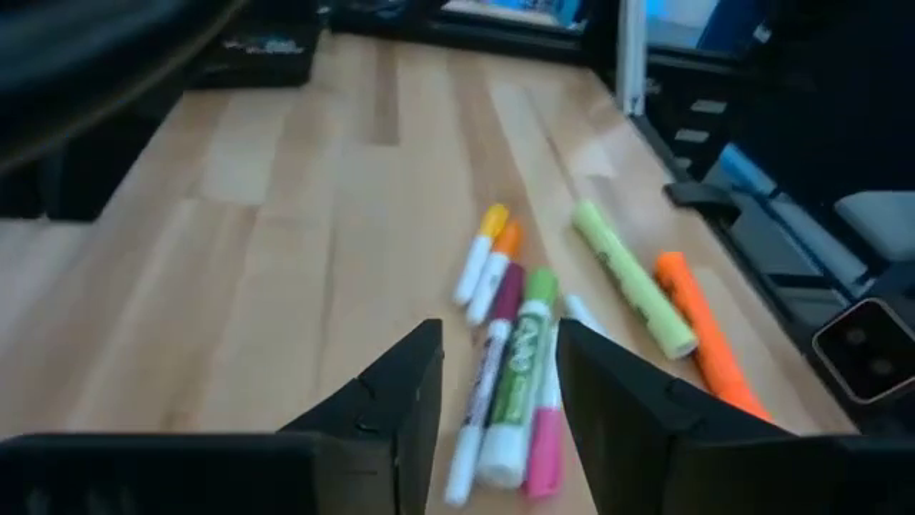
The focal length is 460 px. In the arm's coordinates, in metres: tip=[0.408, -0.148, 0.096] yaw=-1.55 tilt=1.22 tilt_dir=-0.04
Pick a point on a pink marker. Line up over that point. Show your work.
Pink marker: at (545, 459)
Going straight down, the gripper lands at: (452, 507)
Offset right in the picture ≈ 0.036 m
Offset up in the picture ≈ 0.018 m
Picture right, in the arm's axes = (cos(yaw), sin(yaw)) = (cos(-1.55), sin(-1.55)) = (0.021, -1.000)
Picture up, in the arm's axes = (-sin(yaw), cos(yaw)) = (1.000, 0.021)
Move = offset right * picture right + offset up * picture up = 0.036 * (0.021, -1.000) + 0.018 * (1.000, 0.021) = (0.019, -0.036) m
Goal = tip + move = (0.408, -0.148) + (0.019, -0.036) = (0.427, -0.184) m
Distance to move = sqrt(0.019^2 + (-0.036)^2) = 0.041 m
Lined up to begin with (within 0.02 m)? 0.041 >= 0.02, so no
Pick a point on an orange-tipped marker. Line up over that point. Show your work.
Orange-tipped marker: at (506, 248)
Going straight down, the gripper lands at: (452, 507)
Offset right in the picture ≈ 0.029 m
Offset up in the picture ≈ 0.144 m
Picture right, in the arm's axes = (cos(yaw), sin(yaw)) = (cos(-1.55), sin(-1.55)) = (0.021, -1.000)
Picture up, in the arm's axes = (-sin(yaw), cos(yaw)) = (1.000, 0.021)
Move = offset right * picture right + offset up * picture up = 0.029 * (0.021, -1.000) + 0.144 * (1.000, 0.021) = (0.145, -0.026) m
Goal = tip + move = (0.408, -0.148) + (0.145, -0.026) = (0.553, -0.174) m
Distance to move = sqrt(0.145^2 + (-0.026)^2) = 0.147 m
Lined up to begin with (within 0.02 m)? 0.147 >= 0.02, so no
